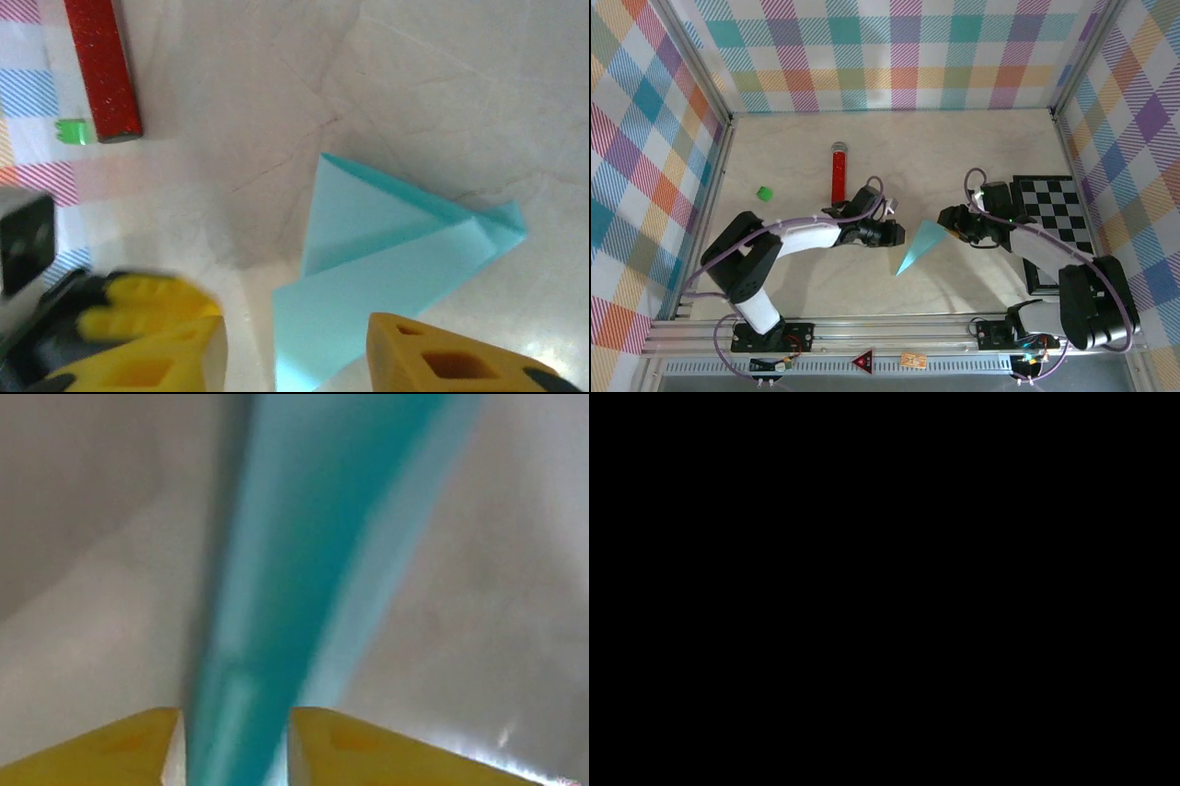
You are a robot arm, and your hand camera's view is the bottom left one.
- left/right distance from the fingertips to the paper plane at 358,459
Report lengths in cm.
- 3.2cm to the right.
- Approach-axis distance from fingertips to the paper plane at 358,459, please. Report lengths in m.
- Roughly 0.086m.
